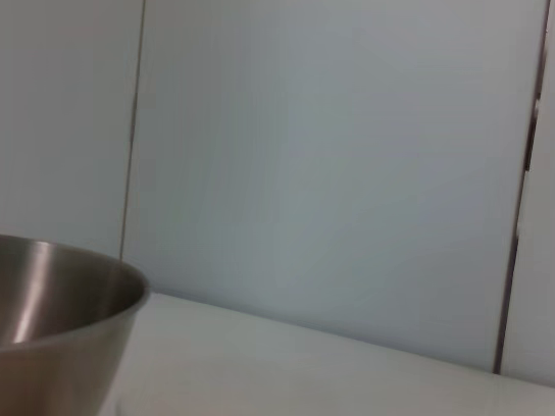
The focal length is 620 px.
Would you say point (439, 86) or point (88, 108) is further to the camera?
point (88, 108)

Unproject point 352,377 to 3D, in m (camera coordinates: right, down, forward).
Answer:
(0.056, 0.126, 0.460)

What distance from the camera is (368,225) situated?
1.872 feet

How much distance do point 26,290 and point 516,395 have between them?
355mm

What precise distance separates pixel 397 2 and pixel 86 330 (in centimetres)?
43.7

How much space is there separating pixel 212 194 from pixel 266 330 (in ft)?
0.545

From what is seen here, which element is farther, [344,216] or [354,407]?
[344,216]

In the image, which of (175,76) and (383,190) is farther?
(175,76)

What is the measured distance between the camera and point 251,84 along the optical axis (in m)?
0.623

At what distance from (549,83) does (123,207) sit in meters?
0.458

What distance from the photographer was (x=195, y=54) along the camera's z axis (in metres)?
0.654

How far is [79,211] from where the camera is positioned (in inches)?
28.93

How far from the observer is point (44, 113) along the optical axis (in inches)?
29.45

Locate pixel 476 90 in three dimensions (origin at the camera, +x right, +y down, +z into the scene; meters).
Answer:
(0.169, -0.100, 0.521)

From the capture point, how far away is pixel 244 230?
0.634 meters

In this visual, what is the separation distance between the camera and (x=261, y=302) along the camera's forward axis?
626mm

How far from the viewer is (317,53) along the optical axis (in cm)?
58.8

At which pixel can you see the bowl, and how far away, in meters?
(40, 322), 0.338 meters
